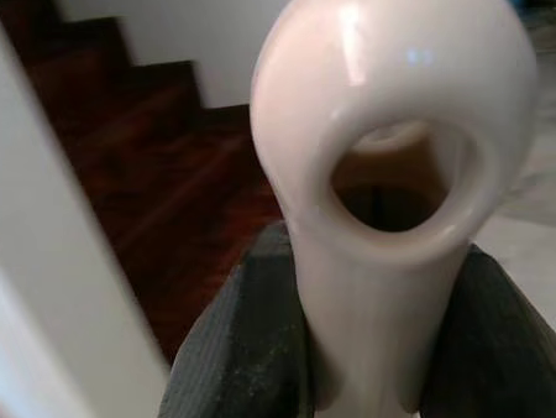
Question: Is it point [6, 303] or point [512, 21] that's closer to the camera?
Answer: Pretty sure it's point [512, 21].

Question: How far from the camera would you say point [309, 323] is?
Answer: The camera is 67 mm from point [309, 323].

Question: Looking at this photo, what's the depth of point [335, 302]?
Answer: 62 mm or so.

